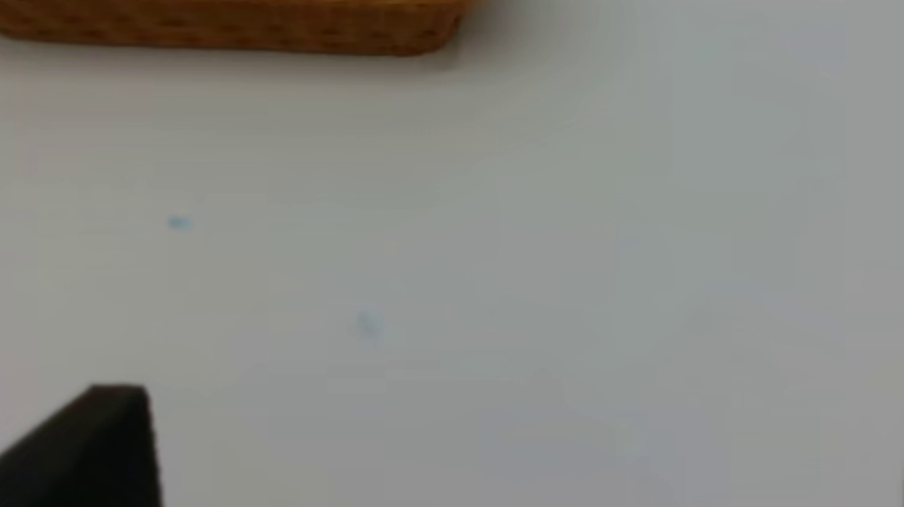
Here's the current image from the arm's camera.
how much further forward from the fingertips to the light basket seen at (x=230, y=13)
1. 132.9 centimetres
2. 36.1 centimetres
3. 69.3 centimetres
2. 36.1 centimetres
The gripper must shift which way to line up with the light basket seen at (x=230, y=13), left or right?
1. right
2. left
2. left
